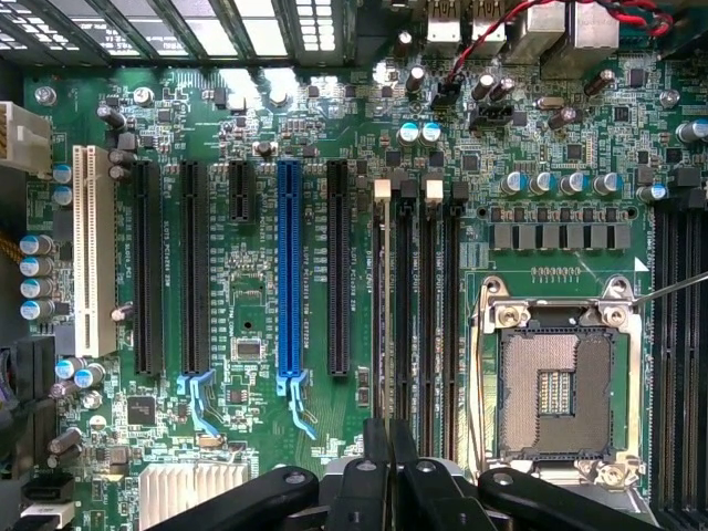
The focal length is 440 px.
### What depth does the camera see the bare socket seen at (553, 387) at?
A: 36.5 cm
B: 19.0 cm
B

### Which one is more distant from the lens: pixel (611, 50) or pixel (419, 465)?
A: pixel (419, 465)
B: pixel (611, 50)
B

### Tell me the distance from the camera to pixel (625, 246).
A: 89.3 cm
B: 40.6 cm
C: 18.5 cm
C

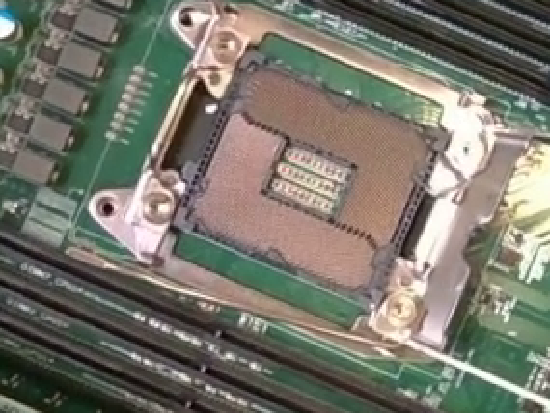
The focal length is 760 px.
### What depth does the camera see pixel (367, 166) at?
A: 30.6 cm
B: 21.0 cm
B

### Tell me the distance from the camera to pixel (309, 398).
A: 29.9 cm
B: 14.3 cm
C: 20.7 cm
C

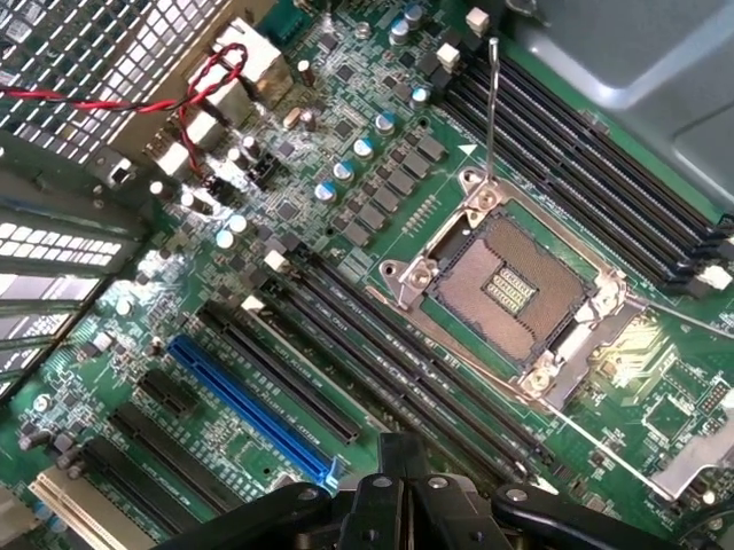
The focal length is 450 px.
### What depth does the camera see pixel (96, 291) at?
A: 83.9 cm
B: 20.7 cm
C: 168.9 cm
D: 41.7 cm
B

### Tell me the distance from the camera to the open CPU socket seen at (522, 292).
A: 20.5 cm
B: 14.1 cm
A

